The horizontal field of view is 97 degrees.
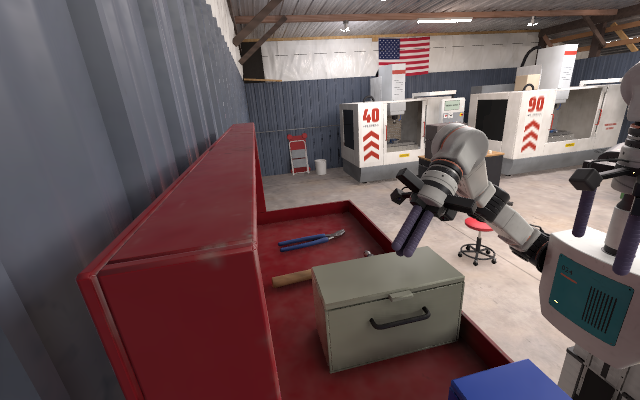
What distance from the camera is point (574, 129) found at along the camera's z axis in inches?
280.01

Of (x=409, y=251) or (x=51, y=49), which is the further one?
(x=409, y=251)

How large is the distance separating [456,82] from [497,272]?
682.7cm

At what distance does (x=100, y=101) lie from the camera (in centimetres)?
30.5

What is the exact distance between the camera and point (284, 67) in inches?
275.37

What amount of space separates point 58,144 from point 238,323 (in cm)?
22.7

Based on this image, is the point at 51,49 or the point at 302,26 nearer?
the point at 51,49

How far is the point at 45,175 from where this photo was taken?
0.212 metres

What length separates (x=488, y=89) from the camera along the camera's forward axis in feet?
22.297

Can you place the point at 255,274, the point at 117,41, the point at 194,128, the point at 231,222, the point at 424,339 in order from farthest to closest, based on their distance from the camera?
1. the point at 194,128
2. the point at 424,339
3. the point at 117,41
4. the point at 231,222
5. the point at 255,274

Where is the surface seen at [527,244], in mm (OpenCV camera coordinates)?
(710, 152, 973)

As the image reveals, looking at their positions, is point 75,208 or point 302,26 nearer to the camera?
point 75,208

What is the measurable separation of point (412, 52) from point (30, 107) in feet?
28.325

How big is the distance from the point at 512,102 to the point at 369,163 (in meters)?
3.042

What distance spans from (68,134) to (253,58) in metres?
7.513

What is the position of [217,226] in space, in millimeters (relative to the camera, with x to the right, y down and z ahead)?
(-56, 15, 156)

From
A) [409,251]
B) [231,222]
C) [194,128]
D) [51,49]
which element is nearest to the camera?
[231,222]

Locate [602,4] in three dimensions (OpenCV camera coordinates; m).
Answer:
(5.838, -4.040, 5.876)

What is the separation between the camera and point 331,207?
1202 mm

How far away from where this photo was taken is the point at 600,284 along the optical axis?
786 millimetres

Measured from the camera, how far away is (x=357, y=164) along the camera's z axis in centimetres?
619.5

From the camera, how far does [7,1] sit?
204 millimetres

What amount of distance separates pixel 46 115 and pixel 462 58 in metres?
9.547
